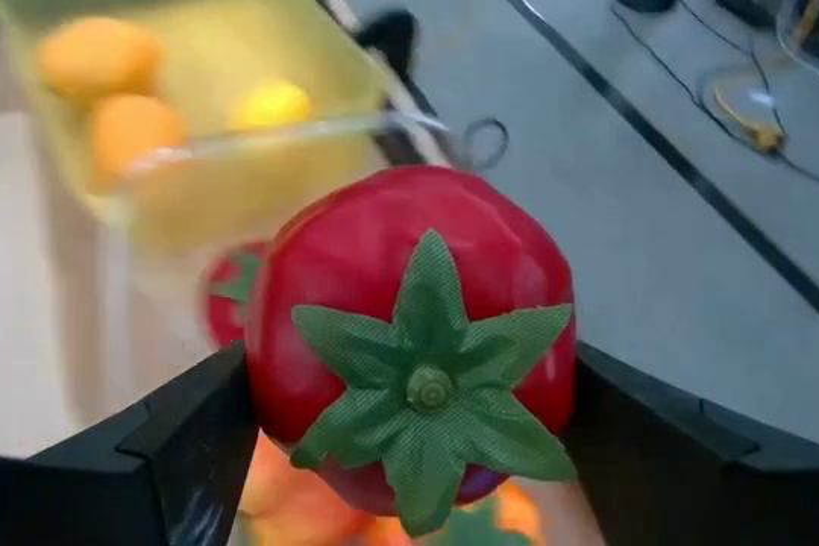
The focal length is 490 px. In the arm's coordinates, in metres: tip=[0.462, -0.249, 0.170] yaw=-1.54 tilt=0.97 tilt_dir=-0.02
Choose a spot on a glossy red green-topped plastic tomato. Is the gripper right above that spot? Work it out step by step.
Glossy red green-topped plastic tomato: pixel (408, 354)
Where the gripper would land: (405, 360)
Error right in the picture ≈ -0.005 m
Error up in the picture ≈ -0.013 m
Picture right, in the arm's axes = (cos(yaw), sin(yaw)) = (cos(-1.54), sin(-1.54)) = (0.031, -1.000)
Picture up, in the arm's axes = (-sin(yaw), cos(yaw)) = (1.000, 0.031)
Move = error right * picture right + error up * picture up = -0.005 * (0.031, -1.000) + (-0.013) * (1.000, 0.031) = (-0.013, 0.005) m
Target = tip + move = (0.462, -0.249) + (-0.013, 0.005) = (0.449, -0.244) m
Length of the move = sqrt((-0.013)^2 + 0.005^2) = 0.014 m
Lined up (within 0.02 m)? 0.014 < 0.02, so yes
